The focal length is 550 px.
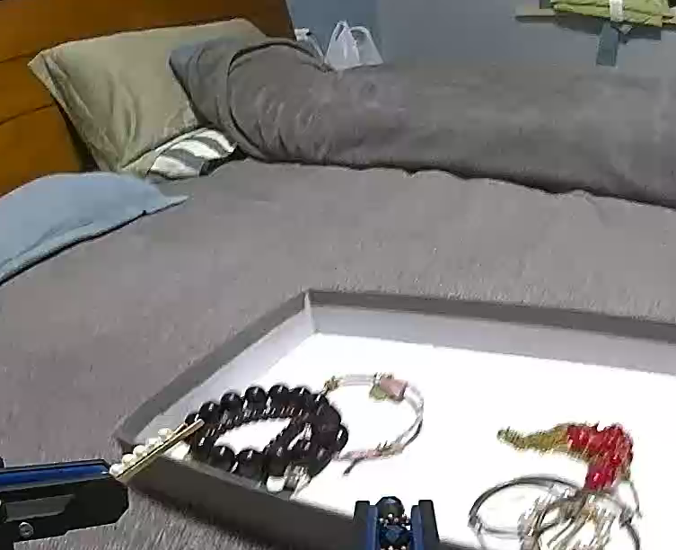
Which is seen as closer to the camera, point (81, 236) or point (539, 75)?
point (81, 236)

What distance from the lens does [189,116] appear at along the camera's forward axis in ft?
4.02

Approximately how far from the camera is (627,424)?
0.25 meters

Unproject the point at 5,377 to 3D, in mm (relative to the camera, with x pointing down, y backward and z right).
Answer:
(76, -425, -299)

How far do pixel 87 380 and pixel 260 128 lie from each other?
0.81 meters

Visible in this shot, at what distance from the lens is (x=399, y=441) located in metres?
0.27

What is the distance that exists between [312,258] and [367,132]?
449 mm

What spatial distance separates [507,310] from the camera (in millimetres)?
332

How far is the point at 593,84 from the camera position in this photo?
1.06 m

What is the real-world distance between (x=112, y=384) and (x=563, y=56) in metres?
2.21

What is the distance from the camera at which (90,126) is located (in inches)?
46.17

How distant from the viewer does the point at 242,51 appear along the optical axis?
1225mm

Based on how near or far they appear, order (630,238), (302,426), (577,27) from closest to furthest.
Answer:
(302,426)
(630,238)
(577,27)

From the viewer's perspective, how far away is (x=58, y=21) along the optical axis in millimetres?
1201

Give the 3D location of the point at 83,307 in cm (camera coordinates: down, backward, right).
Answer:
(2.5, -54.8, -27.3)

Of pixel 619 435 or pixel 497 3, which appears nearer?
pixel 619 435

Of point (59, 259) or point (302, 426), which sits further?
point (59, 259)

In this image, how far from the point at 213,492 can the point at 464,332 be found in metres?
0.19

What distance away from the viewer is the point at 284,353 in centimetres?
38.8

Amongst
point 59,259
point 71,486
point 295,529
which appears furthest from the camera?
point 59,259

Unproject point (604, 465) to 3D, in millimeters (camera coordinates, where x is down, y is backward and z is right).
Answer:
(83, -219, 121)

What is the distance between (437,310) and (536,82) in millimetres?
954

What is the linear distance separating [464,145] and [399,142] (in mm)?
121
